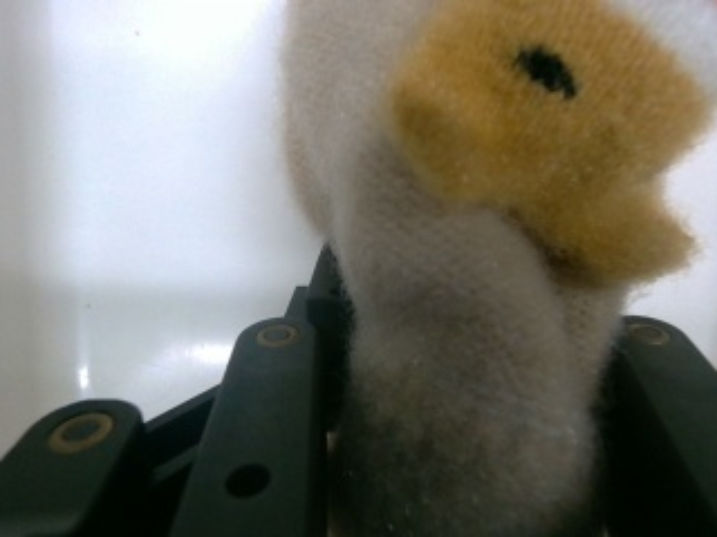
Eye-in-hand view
i need the depth for the white knitted toy at pixel (464, 370)
Tell me briefly.
Close to 2.5 inches.
How far off is the white knitted toy at pixel (464, 370) from the point at (178, 256)? Tell me briefly.
Just about 3.5 inches.
Depth to the point at (458, 54), please. Tell me briefly.
Looks like 2.4 inches.
Which object lies further away from the lens, the point at (505, 88) or the point at (162, 74)? Tell me briefly.
The point at (162, 74), I'd say.
